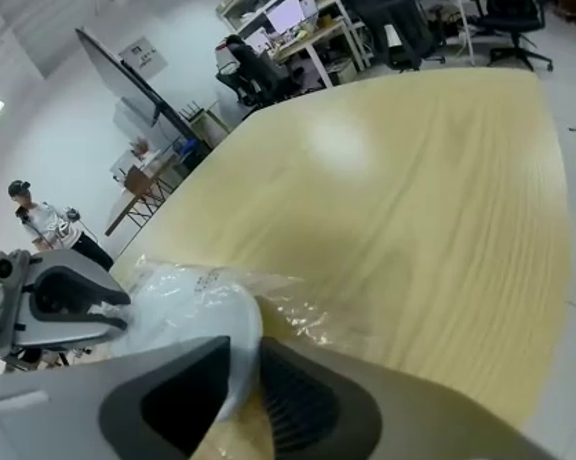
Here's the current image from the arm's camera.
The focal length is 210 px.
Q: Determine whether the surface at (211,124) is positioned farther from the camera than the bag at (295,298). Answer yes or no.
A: yes
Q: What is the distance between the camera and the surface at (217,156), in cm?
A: Estimated at 46 cm.
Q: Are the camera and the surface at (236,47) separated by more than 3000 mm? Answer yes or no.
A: no
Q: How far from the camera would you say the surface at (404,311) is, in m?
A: 0.10 m or so.
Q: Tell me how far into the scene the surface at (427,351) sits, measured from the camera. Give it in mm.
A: About 84 mm from the camera.
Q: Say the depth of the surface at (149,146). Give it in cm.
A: Its depth is about 185 cm.
